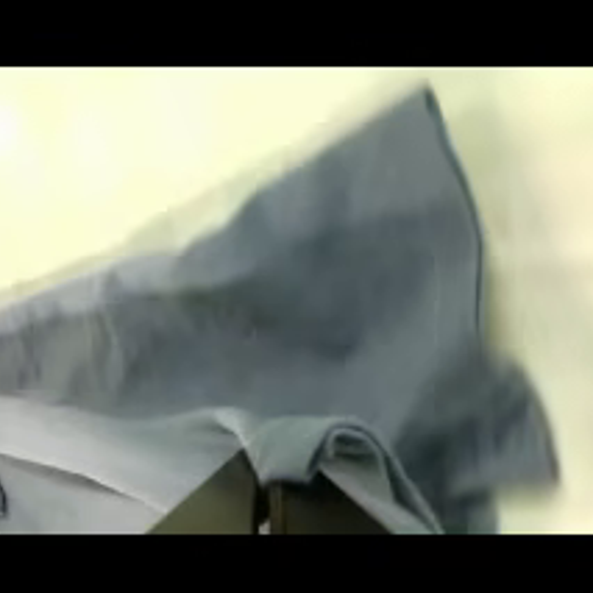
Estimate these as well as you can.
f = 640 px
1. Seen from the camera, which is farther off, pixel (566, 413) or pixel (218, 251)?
That would be pixel (218, 251).
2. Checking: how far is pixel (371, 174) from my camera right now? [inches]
I'd estimate 8.5 inches.
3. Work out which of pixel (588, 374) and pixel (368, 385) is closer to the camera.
Pixel (588, 374) is nearer.
